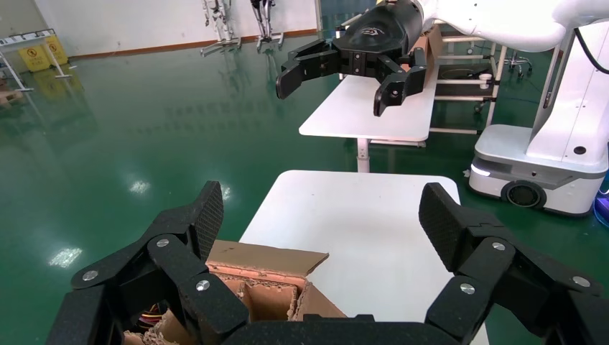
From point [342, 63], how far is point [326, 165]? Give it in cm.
Point [342, 63] and point [326, 165] are 209.7 centimeters apart.

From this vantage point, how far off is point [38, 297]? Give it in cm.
Point [38, 297] is at a depth of 162.1 centimeters.

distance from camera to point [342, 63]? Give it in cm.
The distance between the lens and point [342, 63] is 34.7 centimeters.

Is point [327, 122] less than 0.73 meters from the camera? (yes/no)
No

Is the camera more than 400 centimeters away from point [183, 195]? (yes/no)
No

